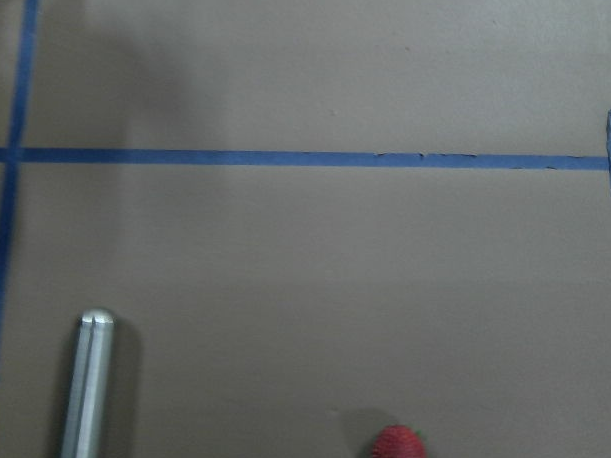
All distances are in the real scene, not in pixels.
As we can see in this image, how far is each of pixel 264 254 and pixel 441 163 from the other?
132mm

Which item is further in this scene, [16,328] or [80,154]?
[80,154]

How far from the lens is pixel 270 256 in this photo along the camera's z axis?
0.964 ft

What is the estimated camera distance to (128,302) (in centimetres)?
28.5

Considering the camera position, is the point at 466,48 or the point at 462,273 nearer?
the point at 462,273

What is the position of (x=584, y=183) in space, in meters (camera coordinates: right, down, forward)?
(0.189, -0.031, 0.313)

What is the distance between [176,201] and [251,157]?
56mm

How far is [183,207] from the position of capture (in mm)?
296

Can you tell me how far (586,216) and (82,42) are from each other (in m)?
0.356

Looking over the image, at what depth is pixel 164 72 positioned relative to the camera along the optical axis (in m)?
0.311

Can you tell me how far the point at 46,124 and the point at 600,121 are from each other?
0.372m

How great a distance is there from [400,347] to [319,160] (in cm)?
13.0

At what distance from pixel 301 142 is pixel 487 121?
5.04 inches

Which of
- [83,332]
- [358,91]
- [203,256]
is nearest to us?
[83,332]

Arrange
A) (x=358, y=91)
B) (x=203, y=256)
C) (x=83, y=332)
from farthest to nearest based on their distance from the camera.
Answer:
(x=358, y=91) > (x=203, y=256) > (x=83, y=332)

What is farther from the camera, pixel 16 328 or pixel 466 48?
pixel 466 48

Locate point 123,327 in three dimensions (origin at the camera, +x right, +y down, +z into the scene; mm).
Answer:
(-110, 60, 282)

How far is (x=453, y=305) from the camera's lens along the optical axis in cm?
29.4

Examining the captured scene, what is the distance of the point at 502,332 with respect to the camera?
293 mm

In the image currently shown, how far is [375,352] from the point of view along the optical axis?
0.941 feet

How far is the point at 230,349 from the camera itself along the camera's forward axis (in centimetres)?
28.3

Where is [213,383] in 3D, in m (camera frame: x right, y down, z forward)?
(-0.055, 0.093, 0.279)

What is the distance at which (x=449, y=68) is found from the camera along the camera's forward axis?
0.322 meters
